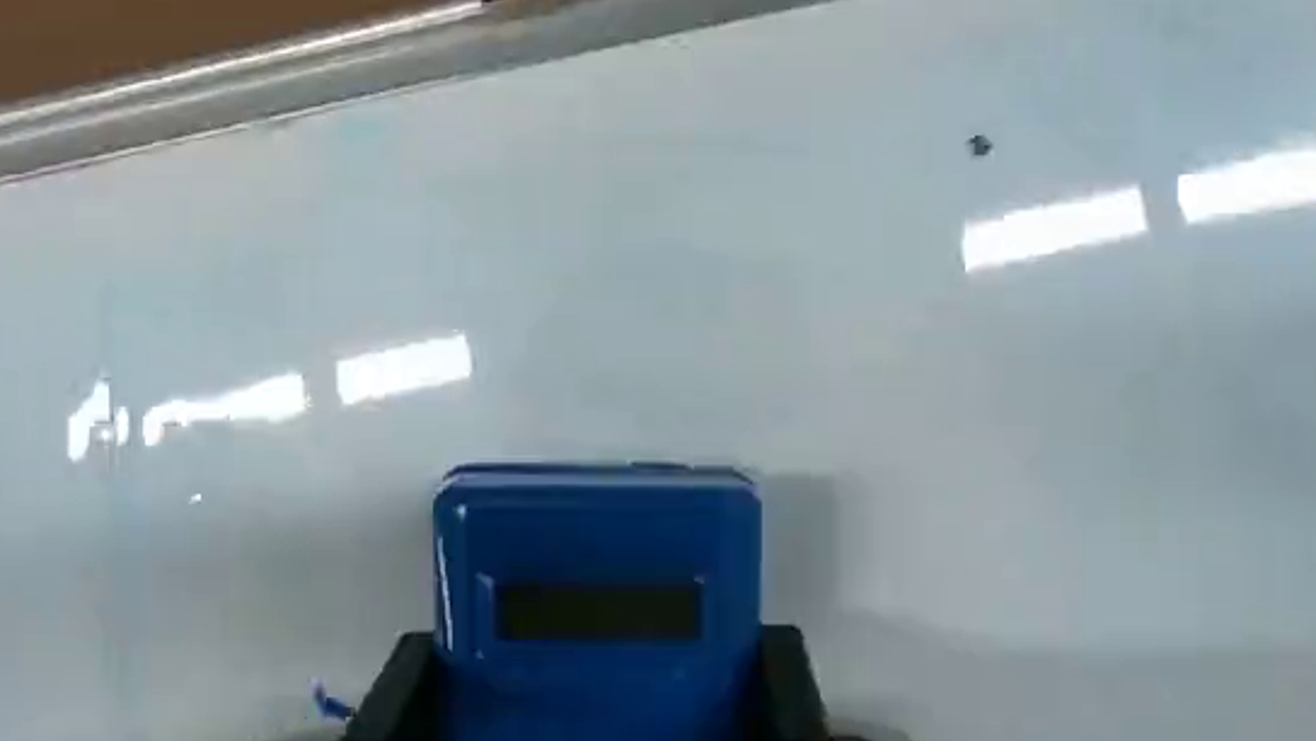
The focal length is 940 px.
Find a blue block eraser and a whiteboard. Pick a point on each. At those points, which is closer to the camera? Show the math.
Blue block eraser: at (593, 584), depth ~ 13.9 cm
Whiteboard: at (1072, 395), depth ~ 16.6 cm
Comparison: 13.9 < 16.6
Closer to the camera: blue block eraser
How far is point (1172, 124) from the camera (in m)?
0.17
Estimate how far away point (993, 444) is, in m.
0.17
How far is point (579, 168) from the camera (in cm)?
18.5
